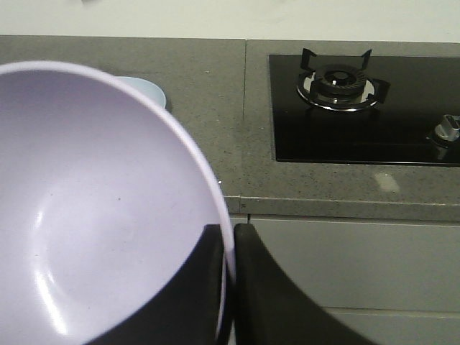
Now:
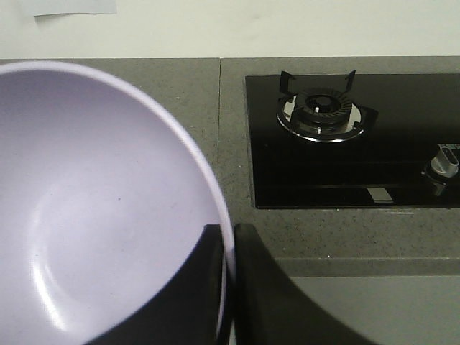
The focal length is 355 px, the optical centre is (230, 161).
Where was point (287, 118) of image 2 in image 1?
[307, 90]
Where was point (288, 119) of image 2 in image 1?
[307, 91]
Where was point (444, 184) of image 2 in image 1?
[446, 147]
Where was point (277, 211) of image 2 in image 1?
[294, 163]
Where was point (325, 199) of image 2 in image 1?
[337, 155]
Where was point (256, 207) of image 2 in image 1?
[276, 160]
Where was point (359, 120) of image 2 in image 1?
[372, 92]
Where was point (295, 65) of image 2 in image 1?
[316, 46]
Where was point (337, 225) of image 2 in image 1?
[347, 176]
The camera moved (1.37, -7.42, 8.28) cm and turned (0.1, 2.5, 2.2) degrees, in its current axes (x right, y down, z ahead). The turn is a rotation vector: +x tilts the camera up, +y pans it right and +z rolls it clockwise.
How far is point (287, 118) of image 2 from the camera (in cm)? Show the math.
Same point in image 1: (307, 90)
Lens distortion: small
With the camera's turn undone = (307, 90) rotated by (-0.1, -2.5, -2.2) degrees = (288, 89)
Shift in y = 89 - 118 = -29 px
Pixels from centre = 89 - 161 = -72 px
Depth = (focal length · move down - pixels from centre · move ahead) / shift = (355 · (-7.42) - (-72) · 8.28) / (-29) = (-2634.1 - (-596.16)) / (-29) = -2037.94 / (-29) = 70.3 cm
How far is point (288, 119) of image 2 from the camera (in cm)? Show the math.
Same point in image 1: (307, 91)
Lens distortion: small
With the camera's turn undone = (307, 91) rotated by (-0.1, -2.5, -2.2) degrees = (288, 90)
Shift in y = 90 - 119 = -29 px
Pixels from centre = 90 - 161 = -71 px
Depth = (focal length · move down - pixels from centre · move ahead) / shift = (355 · (-7.42) - (-71) · 8.28) / (-29) = (-2634.1 - (-587.88)) / (-29) = -2046.22 / (-29) = 70.6 cm
